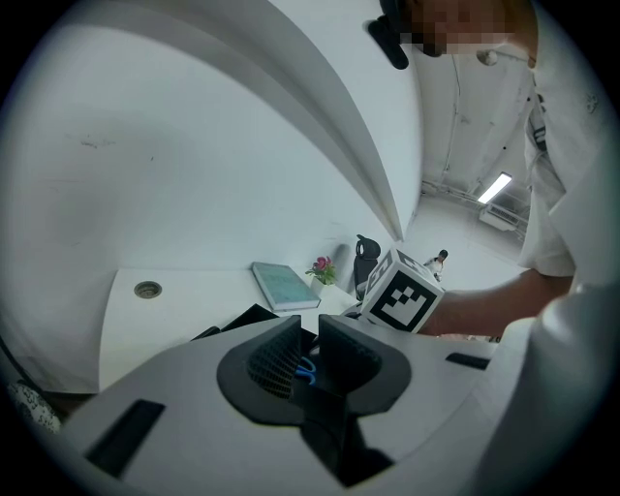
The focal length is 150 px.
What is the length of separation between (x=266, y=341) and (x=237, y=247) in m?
0.474

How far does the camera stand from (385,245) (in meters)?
2.424

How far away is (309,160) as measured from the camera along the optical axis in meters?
0.561

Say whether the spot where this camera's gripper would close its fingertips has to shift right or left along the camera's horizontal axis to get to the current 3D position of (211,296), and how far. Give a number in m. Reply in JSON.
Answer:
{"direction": "left", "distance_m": 0.265}

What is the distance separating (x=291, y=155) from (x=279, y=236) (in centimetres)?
32.7

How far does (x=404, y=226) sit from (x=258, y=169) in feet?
10.063

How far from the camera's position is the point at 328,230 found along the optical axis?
876 millimetres

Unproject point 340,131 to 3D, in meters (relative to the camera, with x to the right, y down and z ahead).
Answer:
(0.145, -0.554, 0.593)

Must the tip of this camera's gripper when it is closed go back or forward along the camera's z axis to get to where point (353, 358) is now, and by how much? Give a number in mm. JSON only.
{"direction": "back", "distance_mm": 37}

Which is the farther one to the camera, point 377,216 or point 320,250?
point 377,216

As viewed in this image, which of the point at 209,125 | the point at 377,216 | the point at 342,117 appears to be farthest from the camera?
the point at 377,216

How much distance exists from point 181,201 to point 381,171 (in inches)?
40.20

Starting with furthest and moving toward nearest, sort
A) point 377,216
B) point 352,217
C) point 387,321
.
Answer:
1. point 377,216
2. point 352,217
3. point 387,321

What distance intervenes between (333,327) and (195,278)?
0.443 metres

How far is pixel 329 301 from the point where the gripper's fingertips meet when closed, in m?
0.479

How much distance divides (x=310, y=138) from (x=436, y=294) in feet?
2.108

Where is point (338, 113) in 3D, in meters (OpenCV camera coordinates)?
(0.116, -0.546, 0.477)

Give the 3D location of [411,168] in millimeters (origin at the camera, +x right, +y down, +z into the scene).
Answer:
(1257, -972, 1488)

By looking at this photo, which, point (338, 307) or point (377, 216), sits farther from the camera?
point (377, 216)

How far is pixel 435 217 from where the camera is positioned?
3462 mm

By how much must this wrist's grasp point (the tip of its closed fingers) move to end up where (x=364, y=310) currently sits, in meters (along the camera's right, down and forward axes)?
(0.046, 0.011, 0.023)

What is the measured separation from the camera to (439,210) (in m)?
3.405

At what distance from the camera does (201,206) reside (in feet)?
1.150

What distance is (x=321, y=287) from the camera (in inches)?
20.70

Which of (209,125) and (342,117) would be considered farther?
(342,117)

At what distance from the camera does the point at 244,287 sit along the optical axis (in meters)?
0.432

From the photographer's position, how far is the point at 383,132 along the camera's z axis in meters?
0.617
